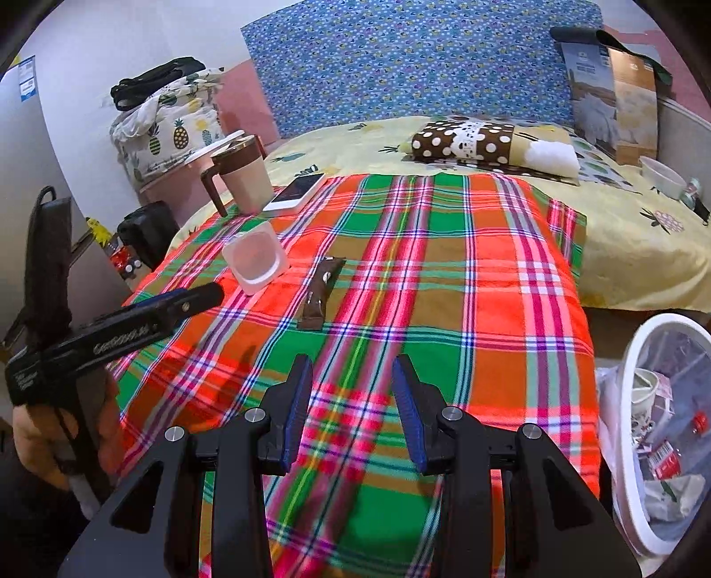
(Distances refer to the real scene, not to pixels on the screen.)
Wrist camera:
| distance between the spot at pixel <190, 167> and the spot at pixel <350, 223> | 98.2 centimetres |
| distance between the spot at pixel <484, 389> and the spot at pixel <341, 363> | 10.6 centimetres |
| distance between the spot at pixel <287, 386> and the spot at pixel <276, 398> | 0.8 centimetres |
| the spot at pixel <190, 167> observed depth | 91.9 centimetres |
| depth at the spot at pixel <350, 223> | 34.3 centimetres |
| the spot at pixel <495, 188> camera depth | 33.2 centimetres |
